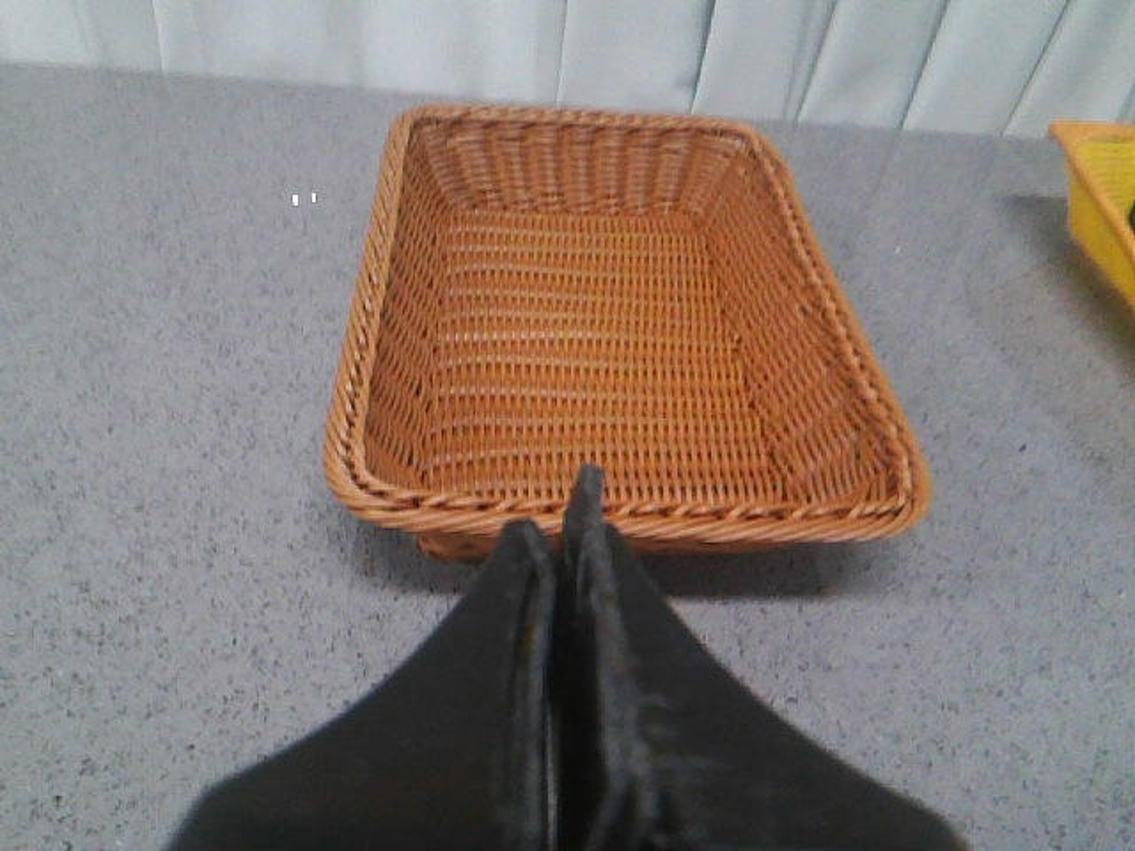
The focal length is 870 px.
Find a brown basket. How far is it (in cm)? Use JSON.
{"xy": [600, 288], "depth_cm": 52.0}
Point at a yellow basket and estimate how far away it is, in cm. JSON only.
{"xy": [1102, 149], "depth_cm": 60.5}
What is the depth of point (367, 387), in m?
0.36
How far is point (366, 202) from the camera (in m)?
0.59
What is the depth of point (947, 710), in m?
0.35
